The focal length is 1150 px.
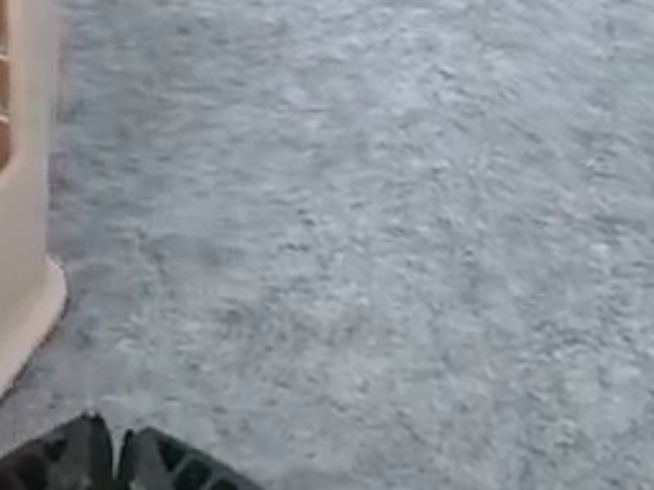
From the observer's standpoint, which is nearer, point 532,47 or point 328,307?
point 328,307

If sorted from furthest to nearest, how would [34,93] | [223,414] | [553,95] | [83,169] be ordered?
[553,95] → [83,169] → [223,414] → [34,93]

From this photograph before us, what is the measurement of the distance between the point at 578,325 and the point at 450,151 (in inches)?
2.64

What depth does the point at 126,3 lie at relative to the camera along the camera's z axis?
361 millimetres

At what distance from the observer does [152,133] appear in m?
0.316

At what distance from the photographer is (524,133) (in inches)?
13.32

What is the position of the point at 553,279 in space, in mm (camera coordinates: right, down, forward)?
(56, 9, 296)

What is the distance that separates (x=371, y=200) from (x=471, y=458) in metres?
0.082

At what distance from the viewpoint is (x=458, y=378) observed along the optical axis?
268 mm

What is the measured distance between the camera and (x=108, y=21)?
0.353 meters

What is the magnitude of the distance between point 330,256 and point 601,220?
7.6 cm

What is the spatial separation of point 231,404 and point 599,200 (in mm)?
125

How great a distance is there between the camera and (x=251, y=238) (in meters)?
0.291

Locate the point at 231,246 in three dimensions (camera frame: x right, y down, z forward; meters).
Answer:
(-0.024, 0.000, 0.289)

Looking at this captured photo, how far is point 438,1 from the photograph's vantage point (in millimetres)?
385

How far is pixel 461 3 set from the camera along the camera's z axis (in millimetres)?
385

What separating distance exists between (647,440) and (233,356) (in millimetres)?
93

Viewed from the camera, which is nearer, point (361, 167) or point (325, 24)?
point (361, 167)

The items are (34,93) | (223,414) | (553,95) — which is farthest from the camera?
(553,95)

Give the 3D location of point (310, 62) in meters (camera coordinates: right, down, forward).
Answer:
(-0.005, -0.056, 0.351)

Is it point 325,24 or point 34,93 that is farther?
point 325,24

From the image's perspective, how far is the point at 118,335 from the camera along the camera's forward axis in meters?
0.262
